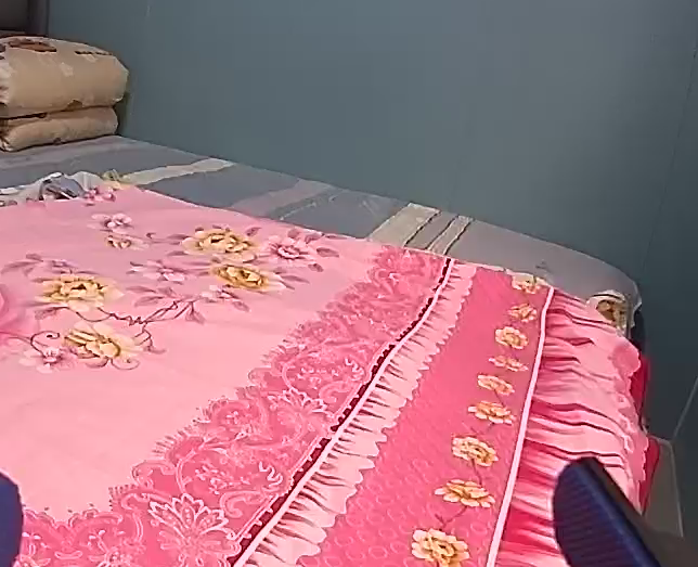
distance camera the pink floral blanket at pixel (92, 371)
It's about 698 millimeters away.
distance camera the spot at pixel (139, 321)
It's about 840 millimeters away.
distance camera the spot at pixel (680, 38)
It's about 1603 millimeters away.
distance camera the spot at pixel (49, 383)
It's about 650 millimeters away.
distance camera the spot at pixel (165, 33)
It's about 2175 millimeters away.
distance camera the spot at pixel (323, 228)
It's about 1530 millimeters away.
